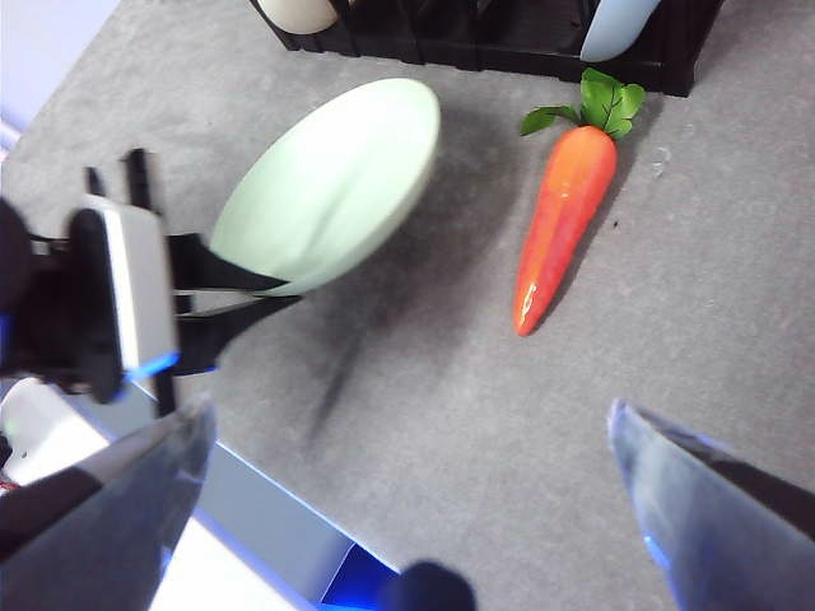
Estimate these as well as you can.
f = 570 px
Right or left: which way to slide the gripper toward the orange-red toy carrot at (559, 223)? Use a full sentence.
With respect to the fingers, the orange-red toy carrot at (559, 223) is located on the right.
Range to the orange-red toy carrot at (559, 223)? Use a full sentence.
The camera is separated from the orange-red toy carrot at (559, 223) by 362 millimetres.
